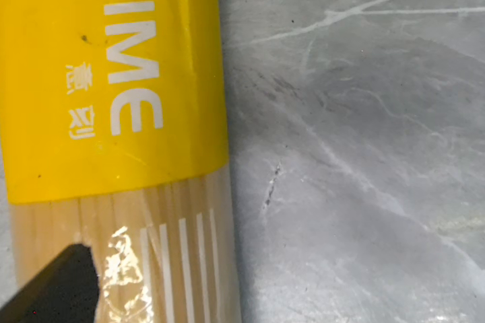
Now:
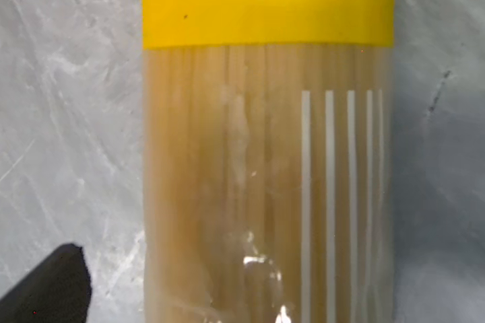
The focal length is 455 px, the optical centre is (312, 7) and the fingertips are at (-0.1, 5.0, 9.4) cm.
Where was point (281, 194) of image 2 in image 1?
[130, 316]
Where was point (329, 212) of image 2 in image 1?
[169, 322]
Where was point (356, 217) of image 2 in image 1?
[195, 319]
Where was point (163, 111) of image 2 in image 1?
[29, 255]
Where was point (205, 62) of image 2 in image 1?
[61, 213]
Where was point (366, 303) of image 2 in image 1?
out of view
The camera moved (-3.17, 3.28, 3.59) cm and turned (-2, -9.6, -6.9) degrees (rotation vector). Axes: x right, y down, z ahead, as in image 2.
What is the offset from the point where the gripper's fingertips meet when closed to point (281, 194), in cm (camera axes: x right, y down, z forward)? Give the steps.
Same point in image 1: (130, 316)
Lens distortion: small
With the camera's turn undone = (130, 316) rotated by (2, 9.6, 6.9) degrees = (185, 260)
Parallax in x = 185 - 281 = -96 px
Pixels from centre = 185 - 312 = -127 px
Depth = (focal length * move right - pixels from centre * move ahead) / parallax = (455 * (-3.17) - (-127) * 3.59) / (-96) = (-1442.35 - (-455.93)) / (-96) = -986.42 / (-96) = 10.3 cm
Right of the camera ~ -0.7 cm
Down from the camera ~ 3.9 cm
Offset = (right, down, depth) - fingertips = (-0.7, 3.9, 10.3) - (-0.1, 5.0, 9.4) = (-0.6, -1.1, 0.9) cm
Between the fingers? maybe
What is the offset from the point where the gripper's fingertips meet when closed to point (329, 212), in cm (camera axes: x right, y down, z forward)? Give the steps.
Same point in image 1: (169, 322)
Lens distortion: small
With the camera's turn undone = (169, 322) rotated by (2, 9.6, 6.9) degrees = (218, 273)
Parallax in x = 218 - 329 = -111 px
Pixels from centre = 218 - 312 = -94 px
Depth = (focal length * move right - pixels from centre * move ahead) / parallax = (455 * (-3.17) - (-94) * 3.59) / (-111) = (-1442.35 - (-337.46)) / (-111) = -1104.89 / (-111) = 10.0 cm
Right of the camera ~ 0.4 cm
Down from the camera ~ 4.2 cm
Offset = (right, down, depth) - fingertips = (0.4, 4.2, 10.0) - (-0.1, 5.0, 9.4) = (0.5, -0.8, 0.6) cm
Between the fingers? maybe
